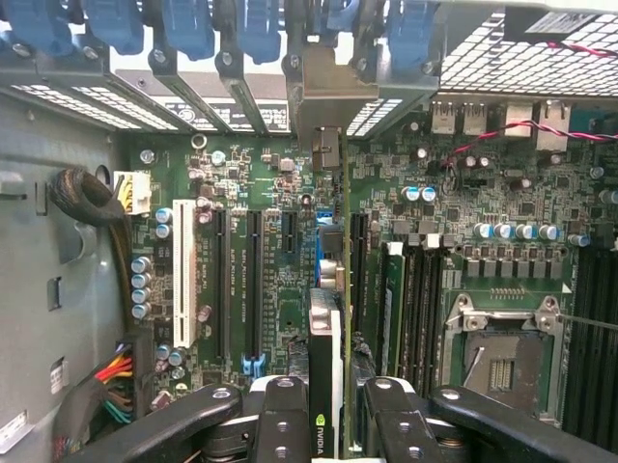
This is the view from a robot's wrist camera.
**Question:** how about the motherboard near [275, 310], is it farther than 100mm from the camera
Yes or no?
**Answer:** yes

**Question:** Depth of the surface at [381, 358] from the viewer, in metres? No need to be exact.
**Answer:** It's about 0.23m away.

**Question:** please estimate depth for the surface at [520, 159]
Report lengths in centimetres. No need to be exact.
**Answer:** I'd estimate 23cm.

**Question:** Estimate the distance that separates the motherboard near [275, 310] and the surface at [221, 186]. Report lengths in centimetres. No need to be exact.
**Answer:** That's roughly 8cm.

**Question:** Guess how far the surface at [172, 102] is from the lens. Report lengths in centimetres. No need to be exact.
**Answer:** It's 16cm away.

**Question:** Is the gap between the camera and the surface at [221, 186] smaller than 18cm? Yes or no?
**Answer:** no

